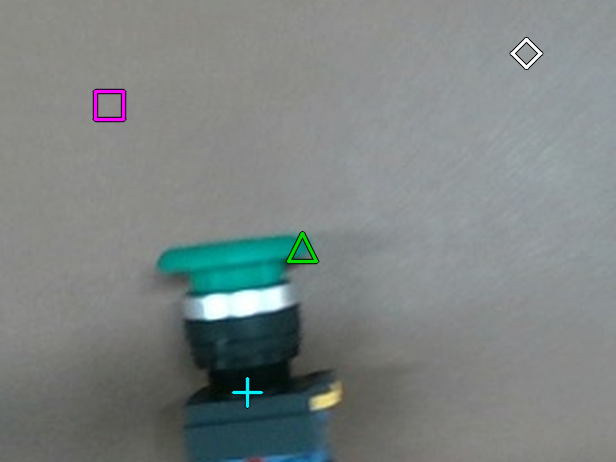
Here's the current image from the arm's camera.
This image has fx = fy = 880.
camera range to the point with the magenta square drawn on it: 9.5in
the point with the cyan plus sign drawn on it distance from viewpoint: 8.4in
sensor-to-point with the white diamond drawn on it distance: 9.2in
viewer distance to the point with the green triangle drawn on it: 8.6in
